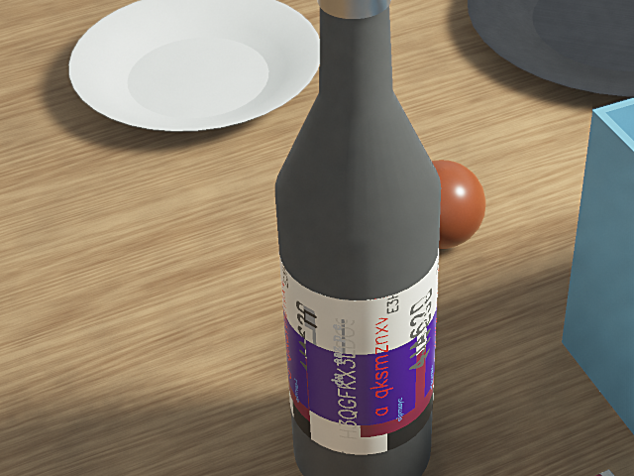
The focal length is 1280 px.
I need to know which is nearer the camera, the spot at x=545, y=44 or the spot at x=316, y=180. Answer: the spot at x=316, y=180
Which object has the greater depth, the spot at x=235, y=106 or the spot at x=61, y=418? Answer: the spot at x=235, y=106
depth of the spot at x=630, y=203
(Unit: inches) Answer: approximately 25.2 inches
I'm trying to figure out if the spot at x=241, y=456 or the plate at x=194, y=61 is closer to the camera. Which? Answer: the spot at x=241, y=456
